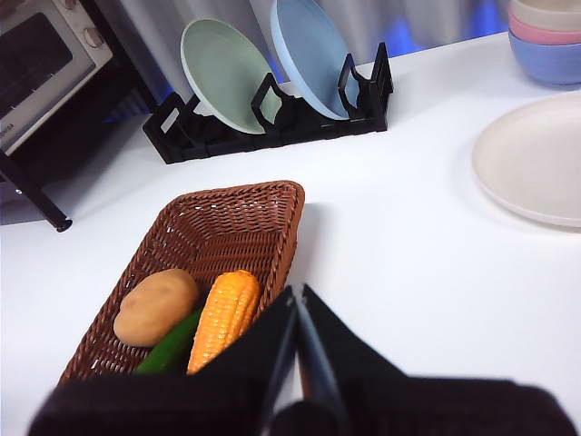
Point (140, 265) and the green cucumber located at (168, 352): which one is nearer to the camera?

The nearer to the camera, of point (140, 265) and the green cucumber located at (168, 352), is the green cucumber located at (168, 352).

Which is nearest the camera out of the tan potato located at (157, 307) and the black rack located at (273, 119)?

When the tan potato located at (157, 307) and the black rack located at (273, 119) are compared by distance to the camera, the closer is the tan potato.

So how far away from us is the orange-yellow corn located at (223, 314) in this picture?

From the lens, the orange-yellow corn located at (223, 314) is about 361 millimeters away.

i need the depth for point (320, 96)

The depth of point (320, 96) is 586 millimeters.

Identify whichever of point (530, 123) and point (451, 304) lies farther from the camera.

Comparing point (530, 123) with point (451, 304), the object at greater depth is point (530, 123).

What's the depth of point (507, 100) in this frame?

From where the picture was taken, point (507, 100) is about 561 millimeters away.

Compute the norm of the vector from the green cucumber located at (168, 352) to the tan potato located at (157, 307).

The direct distance between the green cucumber located at (168, 352) and the tan potato located at (157, 307) works out to 47 millimeters.

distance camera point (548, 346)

The camera sees point (548, 346) at a depth of 321 millimeters.

